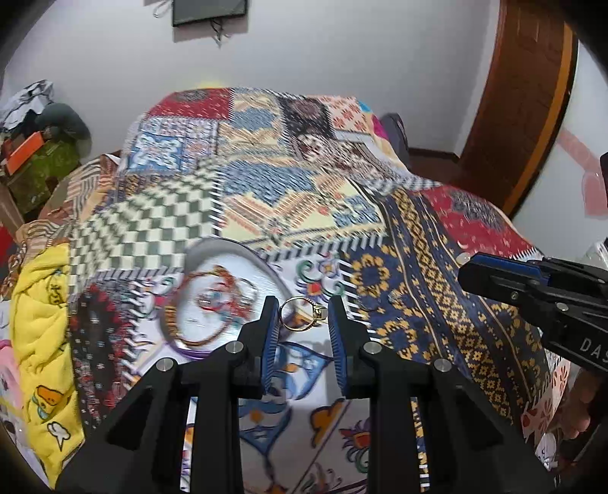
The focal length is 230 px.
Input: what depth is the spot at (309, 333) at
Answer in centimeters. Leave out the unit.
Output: 17.8
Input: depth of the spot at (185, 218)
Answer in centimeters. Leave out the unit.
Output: 22.5
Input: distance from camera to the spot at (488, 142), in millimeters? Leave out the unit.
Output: 1335
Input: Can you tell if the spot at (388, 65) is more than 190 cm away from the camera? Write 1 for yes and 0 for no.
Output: 0
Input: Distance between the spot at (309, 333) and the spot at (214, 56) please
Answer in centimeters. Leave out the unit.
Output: 142.1
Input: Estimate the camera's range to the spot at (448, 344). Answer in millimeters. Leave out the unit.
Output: 180
